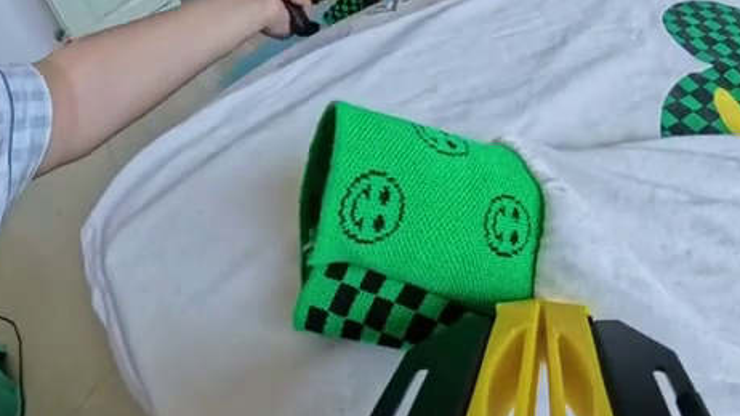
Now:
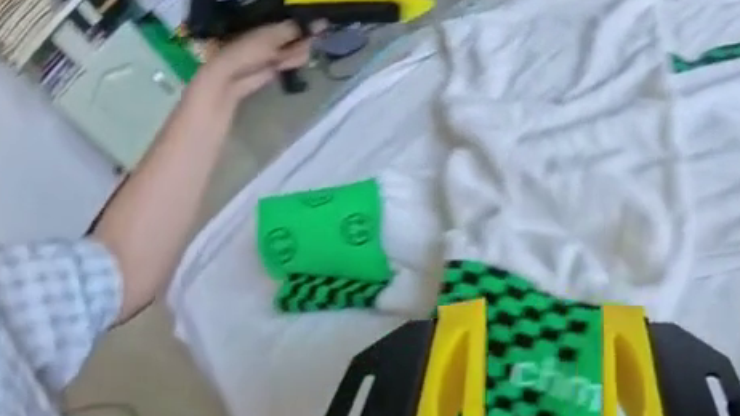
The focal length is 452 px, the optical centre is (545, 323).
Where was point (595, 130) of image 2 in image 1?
out of view
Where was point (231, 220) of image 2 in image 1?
[210, 136]
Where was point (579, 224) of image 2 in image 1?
out of view
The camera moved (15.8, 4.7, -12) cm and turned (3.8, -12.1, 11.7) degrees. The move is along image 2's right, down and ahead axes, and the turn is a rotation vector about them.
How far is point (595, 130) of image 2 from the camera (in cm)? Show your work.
Match in image 1: out of view, so can't triangulate
Depth by eye ≈ 35.4 cm
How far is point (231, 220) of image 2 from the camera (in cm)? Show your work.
Match in image 1: (210, 136)
Lens distortion: too large to triangulate
Depth by eye ≈ 46.3 cm
